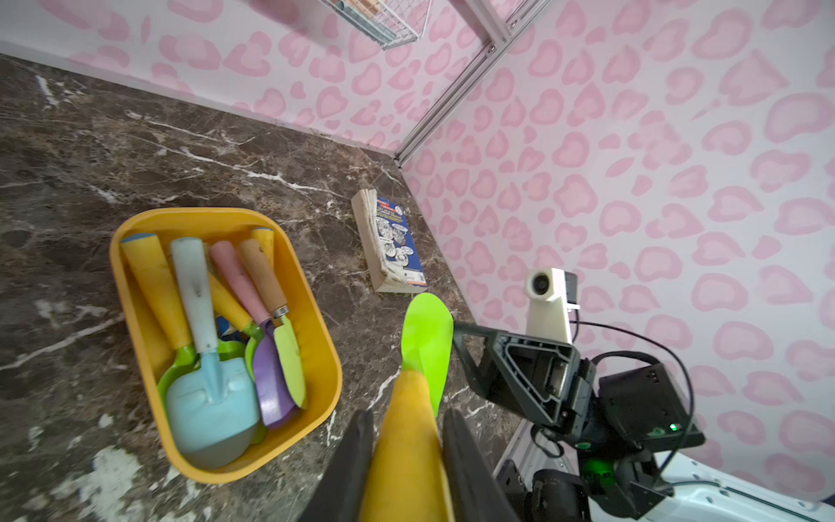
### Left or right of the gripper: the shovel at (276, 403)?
Left

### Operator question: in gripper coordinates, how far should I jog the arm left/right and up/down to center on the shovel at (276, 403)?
133 mm to the left, then 168 mm down

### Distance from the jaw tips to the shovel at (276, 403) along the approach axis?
Approximately 142 mm

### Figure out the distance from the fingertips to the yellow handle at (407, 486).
Approximately 34 mm

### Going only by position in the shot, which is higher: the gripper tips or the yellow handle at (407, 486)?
The gripper tips

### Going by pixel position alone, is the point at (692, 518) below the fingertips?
Yes

